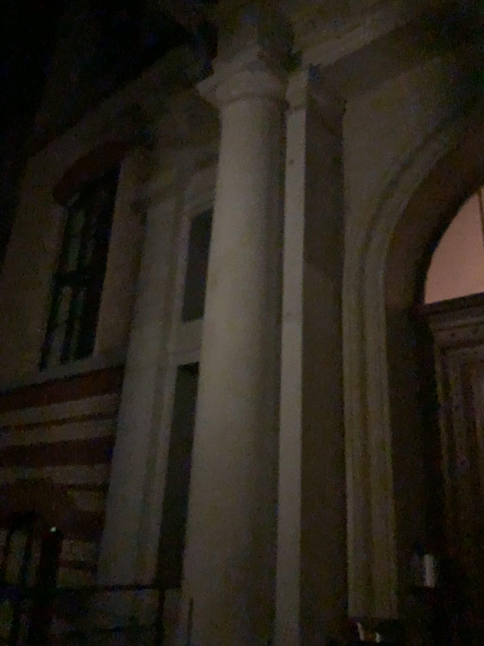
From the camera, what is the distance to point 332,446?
158 inches

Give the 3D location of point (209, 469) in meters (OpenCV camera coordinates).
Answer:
(-0.21, 1.02, 3.62)

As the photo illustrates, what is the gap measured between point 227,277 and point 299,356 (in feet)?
2.66

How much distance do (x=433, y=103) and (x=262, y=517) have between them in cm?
351

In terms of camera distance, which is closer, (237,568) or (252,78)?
(237,568)

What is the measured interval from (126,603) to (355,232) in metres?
3.19

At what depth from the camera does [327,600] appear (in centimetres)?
365

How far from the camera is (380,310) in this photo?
14.3ft

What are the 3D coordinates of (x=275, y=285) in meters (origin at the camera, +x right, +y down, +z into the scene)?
(0.26, -0.24, 4.18)

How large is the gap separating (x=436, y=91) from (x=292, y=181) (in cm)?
138

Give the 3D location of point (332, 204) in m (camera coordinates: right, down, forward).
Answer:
(0.81, -0.98, 4.80)

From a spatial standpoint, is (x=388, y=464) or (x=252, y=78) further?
(x=252, y=78)

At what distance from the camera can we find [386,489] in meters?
3.87

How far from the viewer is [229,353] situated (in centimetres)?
390

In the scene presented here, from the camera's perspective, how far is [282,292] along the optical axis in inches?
165

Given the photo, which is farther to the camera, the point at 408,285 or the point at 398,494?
the point at 408,285

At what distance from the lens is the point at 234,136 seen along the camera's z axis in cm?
466

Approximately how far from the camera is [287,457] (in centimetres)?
375

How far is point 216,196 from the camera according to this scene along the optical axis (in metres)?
4.53

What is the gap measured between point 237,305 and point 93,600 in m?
2.09

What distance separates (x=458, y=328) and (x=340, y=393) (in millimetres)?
1169

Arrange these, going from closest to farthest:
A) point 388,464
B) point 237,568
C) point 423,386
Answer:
1. point 237,568
2. point 388,464
3. point 423,386

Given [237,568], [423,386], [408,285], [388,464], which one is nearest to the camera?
[237,568]
